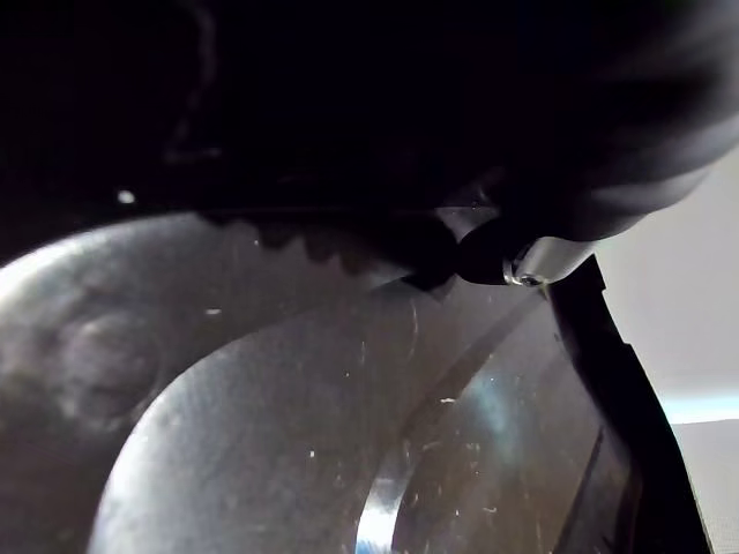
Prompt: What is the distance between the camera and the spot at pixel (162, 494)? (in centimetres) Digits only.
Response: 8.2

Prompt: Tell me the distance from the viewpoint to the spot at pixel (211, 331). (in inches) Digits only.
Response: 3.8

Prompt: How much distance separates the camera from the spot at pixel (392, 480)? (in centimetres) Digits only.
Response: 10.0

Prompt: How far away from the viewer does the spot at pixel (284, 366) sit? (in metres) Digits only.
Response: 0.098

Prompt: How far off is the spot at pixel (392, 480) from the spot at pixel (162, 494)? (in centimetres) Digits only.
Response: 5.8

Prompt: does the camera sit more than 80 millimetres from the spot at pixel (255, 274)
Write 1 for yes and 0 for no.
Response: 1

